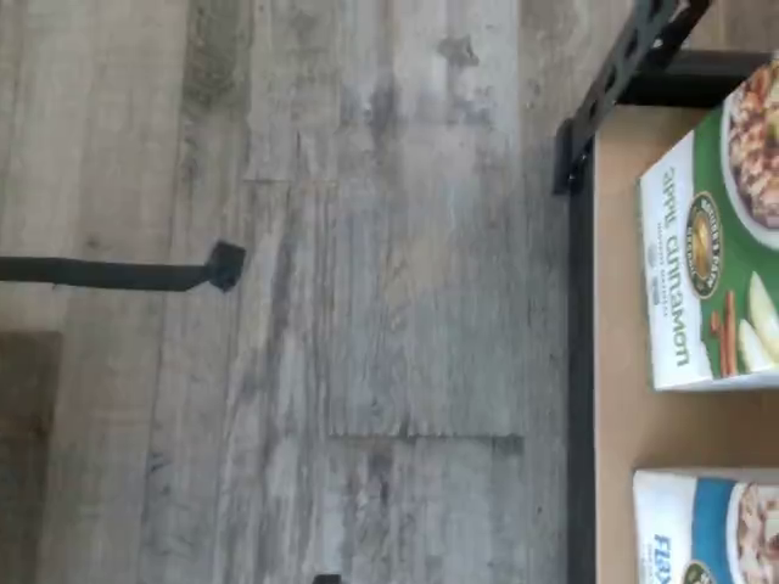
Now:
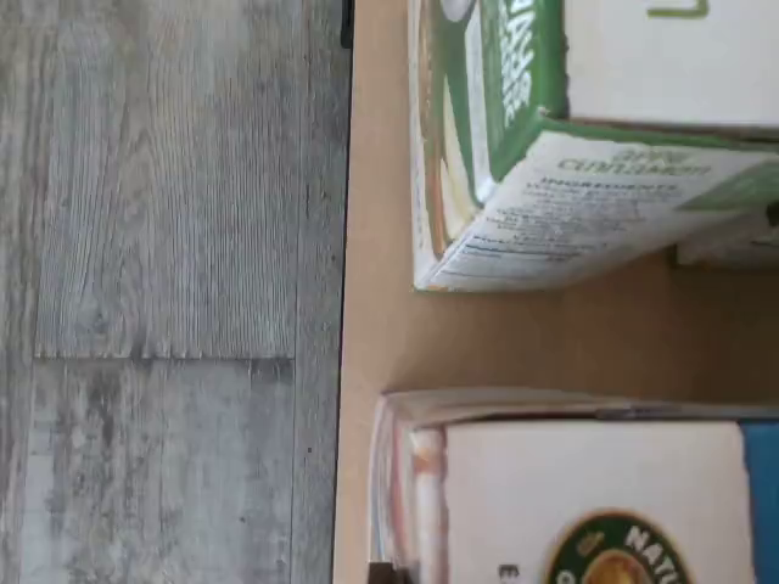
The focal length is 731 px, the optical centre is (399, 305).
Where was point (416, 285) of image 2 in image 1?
[659, 387]
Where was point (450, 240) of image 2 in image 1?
[751, 372]
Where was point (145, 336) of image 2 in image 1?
[410, 418]
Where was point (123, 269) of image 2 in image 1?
[392, 366]
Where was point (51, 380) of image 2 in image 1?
[340, 452]
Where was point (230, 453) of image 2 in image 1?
[478, 512]
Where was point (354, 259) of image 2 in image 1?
[604, 367]
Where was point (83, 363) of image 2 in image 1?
[364, 439]
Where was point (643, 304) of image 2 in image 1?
out of view
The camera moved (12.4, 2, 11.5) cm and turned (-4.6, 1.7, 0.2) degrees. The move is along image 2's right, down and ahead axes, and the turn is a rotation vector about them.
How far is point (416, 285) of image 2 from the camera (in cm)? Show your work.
In image 1: (659, 387)
Lens distortion: small
With the camera's turn undone = (659, 387) rotated by (4.6, -1.7, -0.2) degrees = (634, 327)
Shift in x = 634 - 416 = 218 px
Pixels from centre = 634 - 399 = 235 px
Depth = (focal length · move right - pixels from centre · move ahead) / shift = (731 · 12.4 - 235 · 11.5) / 218 = (9064.4 - 2702.5) / 218 = 6361.9 / 218 = 29.2 cm
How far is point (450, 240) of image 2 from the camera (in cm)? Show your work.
In image 1: (751, 372)
Lens distortion: small
With the camera's turn undone = (751, 372) rotated by (4.6, -1.7, -0.2) degrees = (723, 311)
Shift in x = 723 - 450 = 273 px
Pixels from centre = 723 - 399 = 324 px
Depth = (focal length · move right - pixels from centre · move ahead) / shift = (731 · 12.4 - 324 · 11.5) / 273 = (9064.4 - 3726) / 273 = 5338.4 / 273 = 19.6 cm
